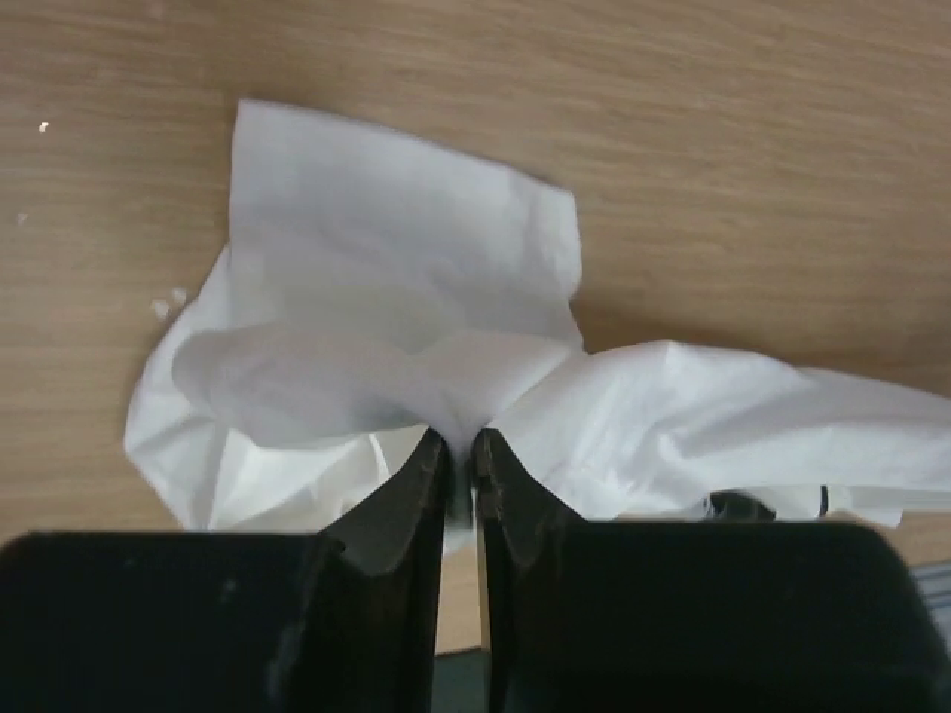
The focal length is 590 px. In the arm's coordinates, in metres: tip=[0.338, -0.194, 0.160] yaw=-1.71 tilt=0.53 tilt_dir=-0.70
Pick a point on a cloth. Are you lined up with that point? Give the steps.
Cloth: pixel (388, 284)
Where the gripper would land: (372, 271)
Gap right in the picture ≈ 0.007 m
Gap up in the picture ≈ -0.007 m
Picture right, in the arm's axes = (cos(yaw), sin(yaw)) = (cos(-1.71), sin(-1.71)) = (-0.139, -0.990)
Picture up, in the arm's axes = (-sin(yaw), cos(yaw)) = (0.990, -0.139)
Move = gap right · picture right + gap up · picture up = 0.007 · (-0.139, -0.990) + (-0.007) · (0.990, -0.139) = (-0.008, -0.006) m
Target = tip + move = (0.338, -0.194) + (-0.008, -0.006) = (0.330, -0.200) m
Distance to move = √((-0.008)² + (-0.006)²) = 0.010 m
Lined up (within 0.02 m)? 0.010 < 0.02, so yes
